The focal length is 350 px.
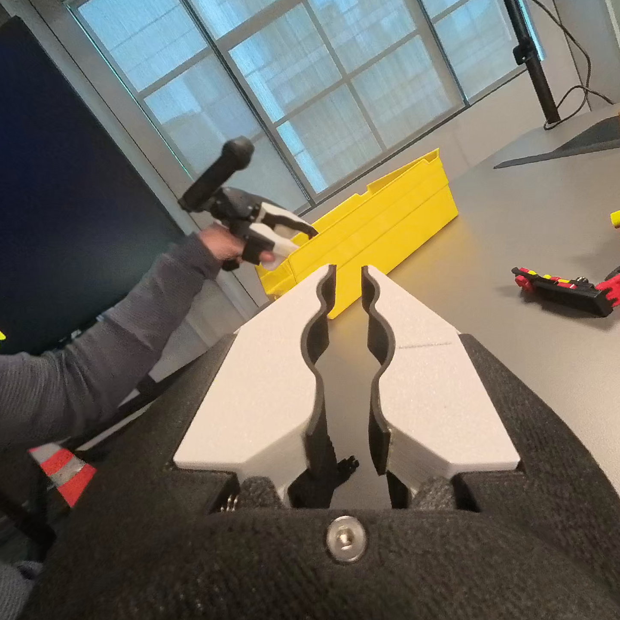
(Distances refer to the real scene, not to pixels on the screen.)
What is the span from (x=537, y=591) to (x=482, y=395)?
0.04 metres

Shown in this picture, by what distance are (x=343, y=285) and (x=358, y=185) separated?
2.66 metres

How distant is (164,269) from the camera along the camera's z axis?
1.588 feet

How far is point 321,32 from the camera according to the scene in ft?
8.57

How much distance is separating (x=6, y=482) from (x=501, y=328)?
7.267 feet

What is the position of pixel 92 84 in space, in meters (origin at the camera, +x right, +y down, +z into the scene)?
(-1.546, -1.649, 2.667)

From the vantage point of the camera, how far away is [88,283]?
156.9 centimetres

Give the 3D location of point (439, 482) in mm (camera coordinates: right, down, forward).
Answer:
(23, 30, 59)

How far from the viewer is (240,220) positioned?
0.47m

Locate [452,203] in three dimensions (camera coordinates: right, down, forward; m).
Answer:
(0.219, -0.164, 0.496)

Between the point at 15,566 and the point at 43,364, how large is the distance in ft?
0.65

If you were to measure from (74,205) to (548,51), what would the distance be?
3507 millimetres

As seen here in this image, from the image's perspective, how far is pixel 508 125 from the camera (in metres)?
2.69

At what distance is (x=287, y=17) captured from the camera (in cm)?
259.0

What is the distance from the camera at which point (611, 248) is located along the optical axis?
0.22 meters

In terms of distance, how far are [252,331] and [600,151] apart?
512 millimetres

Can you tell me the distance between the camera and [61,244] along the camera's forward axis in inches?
59.67

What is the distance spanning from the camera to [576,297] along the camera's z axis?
0.19 meters
